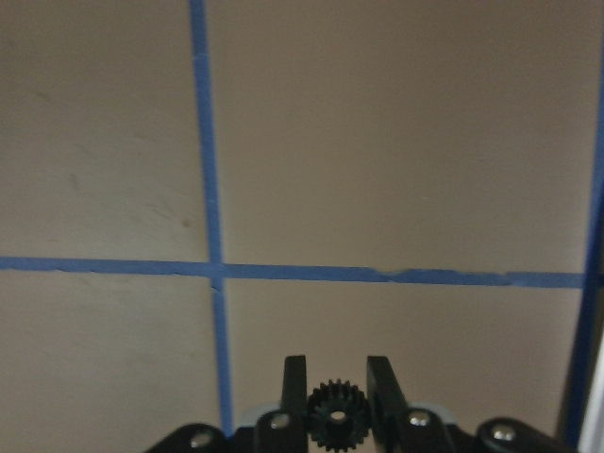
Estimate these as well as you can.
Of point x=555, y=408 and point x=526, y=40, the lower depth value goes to point x=526, y=40.
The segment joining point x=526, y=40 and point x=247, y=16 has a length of 16.2 cm.
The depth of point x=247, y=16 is 26.2 cm.
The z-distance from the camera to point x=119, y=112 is 28.2 cm.
